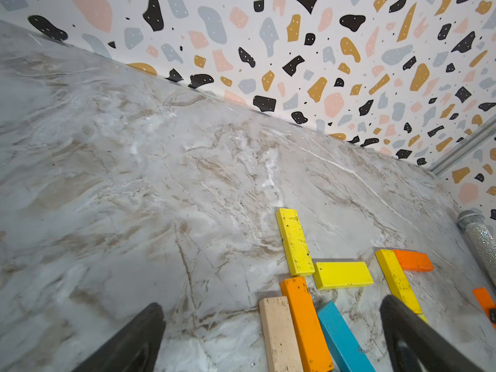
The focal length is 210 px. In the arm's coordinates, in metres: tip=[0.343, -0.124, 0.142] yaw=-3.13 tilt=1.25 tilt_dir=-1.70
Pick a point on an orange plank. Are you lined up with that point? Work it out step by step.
Orange plank: pixel (316, 359)
Where the gripper would land if lowered straight down: (205, 355)
Error right in the picture ≈ 0.105 m
Error up in the picture ≈ 0.000 m
Picture right, in the arm's axes = (cos(yaw), sin(yaw)) = (cos(-3.13), sin(-3.13)) = (-1.000, -0.012)
Picture up, in the arm's axes = (-sin(yaw), cos(yaw)) = (0.012, -1.000)
Move = error right * picture right + error up * picture up = 0.105 * (-1.000, -0.012) + 0.000 * (0.012, -1.000) = (-0.105, -0.001) m
New position = tip + move = (0.343, -0.124) + (-0.105, -0.001) = (0.238, -0.125) m
Distance to move = sqrt((-0.105)^2 + (-0.001)^2) = 0.105 m
Lined up (within 0.02 m)? 0.105 >= 0.02, so no
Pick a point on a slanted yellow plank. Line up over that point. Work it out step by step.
Slanted yellow plank: pixel (399, 284)
Where the gripper would land if lowered straight down: (205, 355)
Error right in the picture ≈ 0.265 m
Error up in the picture ≈ 0.091 m
Picture right, in the arm's axes = (cos(yaw), sin(yaw)) = (cos(-3.13), sin(-3.13)) = (-1.000, -0.012)
Picture up, in the arm's axes = (-sin(yaw), cos(yaw)) = (0.012, -1.000)
Move = error right * picture right + error up * picture up = 0.265 * (-1.000, -0.012) + 0.091 * (0.012, -1.000) = (-0.264, -0.094) m
New position = tip + move = (0.343, -0.124) + (-0.264, -0.094) = (0.079, -0.218) m
Distance to move = sqrt((-0.264)^2 + (-0.094)^2) = 0.280 m
Lined up to begin with (within 0.02 m)? 0.280 >= 0.02, so no
